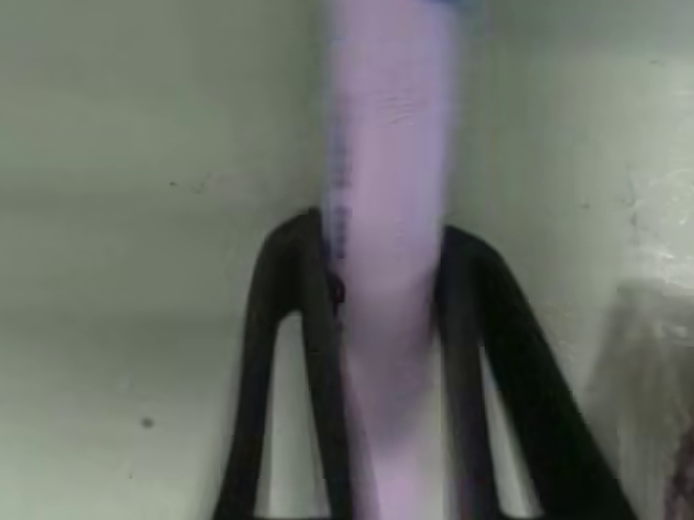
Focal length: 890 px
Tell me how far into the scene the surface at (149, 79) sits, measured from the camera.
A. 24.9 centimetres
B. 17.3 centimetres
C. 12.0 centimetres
C
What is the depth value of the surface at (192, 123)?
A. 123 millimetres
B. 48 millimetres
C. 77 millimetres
A
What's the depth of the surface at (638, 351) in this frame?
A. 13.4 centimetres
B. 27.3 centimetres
A
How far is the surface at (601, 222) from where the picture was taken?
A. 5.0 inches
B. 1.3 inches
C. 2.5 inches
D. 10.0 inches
A
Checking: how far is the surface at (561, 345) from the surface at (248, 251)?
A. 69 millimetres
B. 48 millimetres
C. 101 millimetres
B
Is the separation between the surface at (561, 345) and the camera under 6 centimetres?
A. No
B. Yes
A
